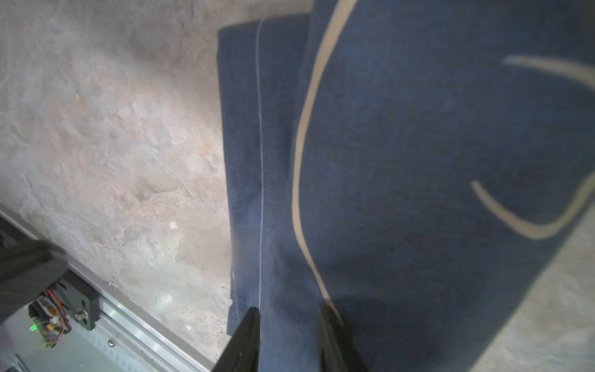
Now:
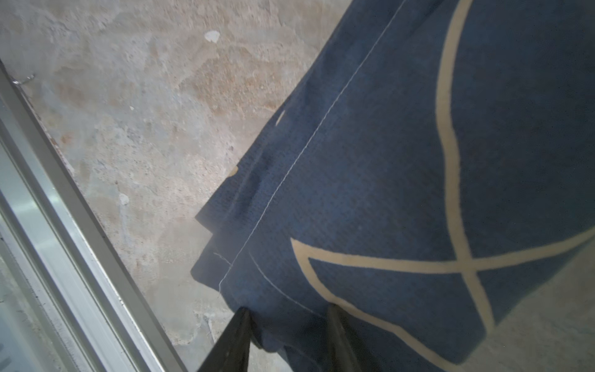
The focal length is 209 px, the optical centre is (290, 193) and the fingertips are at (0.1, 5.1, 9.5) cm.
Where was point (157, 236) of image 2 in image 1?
[216, 343]
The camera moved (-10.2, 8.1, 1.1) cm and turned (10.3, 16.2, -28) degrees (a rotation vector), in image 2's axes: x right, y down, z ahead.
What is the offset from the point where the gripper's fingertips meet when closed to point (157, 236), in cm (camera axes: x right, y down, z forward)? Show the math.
In image 1: (216, 343)
Lens distortion: small, but non-square pixels can throw off triangulation
Depth ≈ 13.9 cm
Right of the camera ≈ -8.8 cm
Down from the camera ≈ 2.7 cm
Offset = (right, down, depth) − fingertips = (-8.8, 2.7, 13.9) − (0.1, 5.1, 9.5) = (-8.9, -2.4, 4.4) cm
Between the fingers? no
